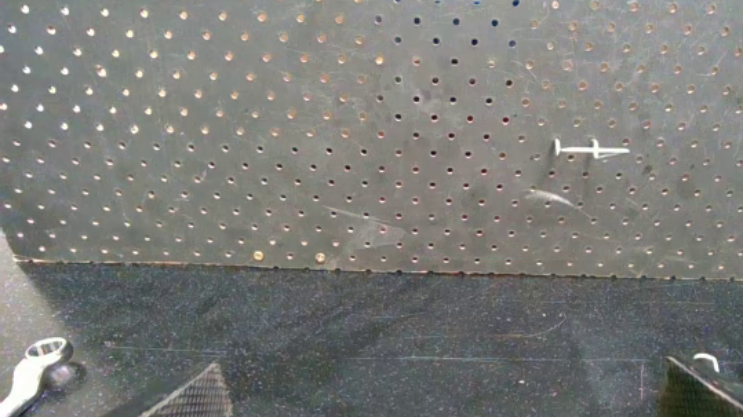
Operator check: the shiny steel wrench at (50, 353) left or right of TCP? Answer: Left
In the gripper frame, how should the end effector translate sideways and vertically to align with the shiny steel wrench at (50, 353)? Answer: Left 0.259 m and down 0.131 m
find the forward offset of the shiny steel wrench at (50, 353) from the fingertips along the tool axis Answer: 0.134 m
